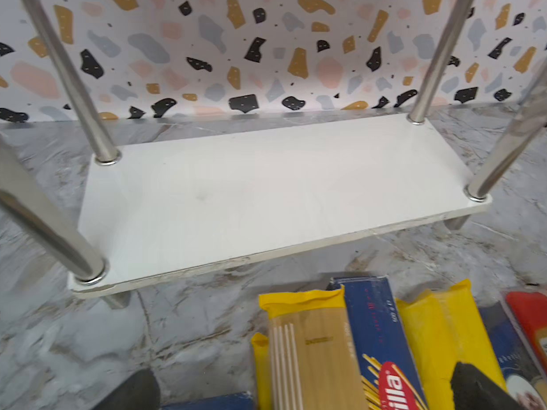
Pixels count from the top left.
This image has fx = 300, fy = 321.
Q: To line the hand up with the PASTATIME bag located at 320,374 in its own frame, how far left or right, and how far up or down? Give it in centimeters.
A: Right 1.2 centimeters, down 15.1 centimeters.
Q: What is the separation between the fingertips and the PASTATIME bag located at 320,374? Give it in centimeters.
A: Approx. 18.9 centimeters.
